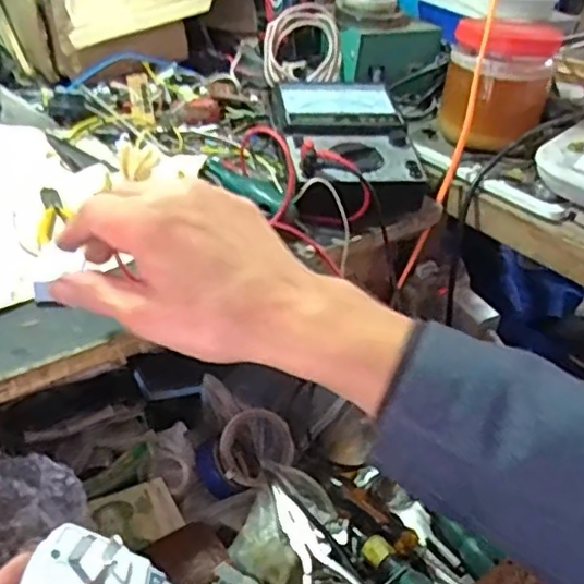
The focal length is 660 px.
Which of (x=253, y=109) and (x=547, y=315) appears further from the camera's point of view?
(x=547, y=315)

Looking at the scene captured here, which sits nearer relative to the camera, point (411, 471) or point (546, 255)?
point (411, 471)

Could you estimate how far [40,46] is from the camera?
677 millimetres

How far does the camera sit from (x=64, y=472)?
1.430 ft

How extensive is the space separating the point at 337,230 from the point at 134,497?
25.8cm

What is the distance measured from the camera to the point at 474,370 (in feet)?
1.01

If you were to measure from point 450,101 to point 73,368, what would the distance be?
16.67 inches

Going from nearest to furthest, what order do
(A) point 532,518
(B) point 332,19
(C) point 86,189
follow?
(A) point 532,518 < (C) point 86,189 < (B) point 332,19

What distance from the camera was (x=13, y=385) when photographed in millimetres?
382

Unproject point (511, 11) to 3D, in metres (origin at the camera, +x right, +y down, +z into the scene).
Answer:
(0.266, -0.340, 0.810)

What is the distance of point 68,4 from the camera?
641 mm

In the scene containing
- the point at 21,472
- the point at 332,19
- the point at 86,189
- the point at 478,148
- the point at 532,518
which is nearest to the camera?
the point at 532,518

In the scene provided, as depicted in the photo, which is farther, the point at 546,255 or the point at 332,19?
the point at 332,19

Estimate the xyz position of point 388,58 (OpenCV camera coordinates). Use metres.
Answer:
(0.102, -0.247, 0.705)

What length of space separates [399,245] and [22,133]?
1.167ft

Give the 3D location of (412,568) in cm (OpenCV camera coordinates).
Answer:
(8.6, 19.8, 47.7)

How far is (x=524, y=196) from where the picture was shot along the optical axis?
0.56 m

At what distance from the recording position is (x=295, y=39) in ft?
2.36

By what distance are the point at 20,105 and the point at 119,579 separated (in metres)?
0.45

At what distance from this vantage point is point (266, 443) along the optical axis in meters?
0.55

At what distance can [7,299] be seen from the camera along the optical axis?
16.83 inches

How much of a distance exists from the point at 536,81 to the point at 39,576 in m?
0.55

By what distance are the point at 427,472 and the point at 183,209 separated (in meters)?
0.17
